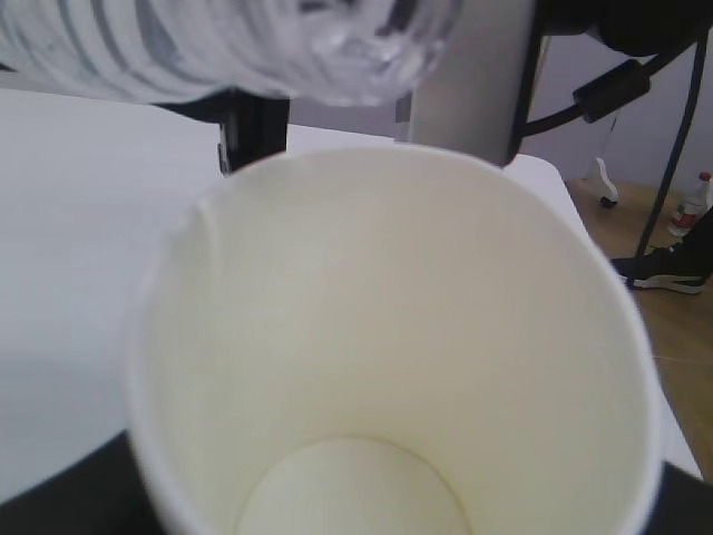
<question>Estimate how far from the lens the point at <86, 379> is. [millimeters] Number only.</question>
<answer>270</answer>
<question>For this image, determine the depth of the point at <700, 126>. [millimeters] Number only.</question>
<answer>2162</answer>
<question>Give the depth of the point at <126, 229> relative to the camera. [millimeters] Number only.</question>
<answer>378</answer>
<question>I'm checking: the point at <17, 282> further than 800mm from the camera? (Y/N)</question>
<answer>N.</answer>
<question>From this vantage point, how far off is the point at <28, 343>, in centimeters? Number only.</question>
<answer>28.5</answer>
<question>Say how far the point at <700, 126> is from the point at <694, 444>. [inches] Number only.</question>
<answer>54.3</answer>
